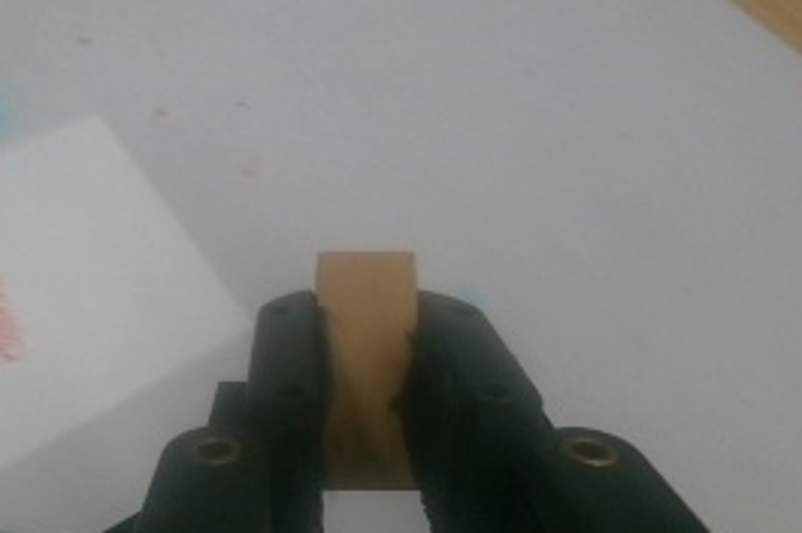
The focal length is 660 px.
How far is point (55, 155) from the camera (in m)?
0.240
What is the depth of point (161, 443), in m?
0.197
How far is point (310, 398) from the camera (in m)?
0.080
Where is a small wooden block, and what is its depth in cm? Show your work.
Pixel: (367, 343)
Edges: (367, 252), (367, 489)
Size in pixels = 489 - 252 = 237 px
Real size ≈ 3.7 cm
Distance from the camera = focal length · real size / size in pixels = 660 · 3.7 / 237 = 10.3 cm
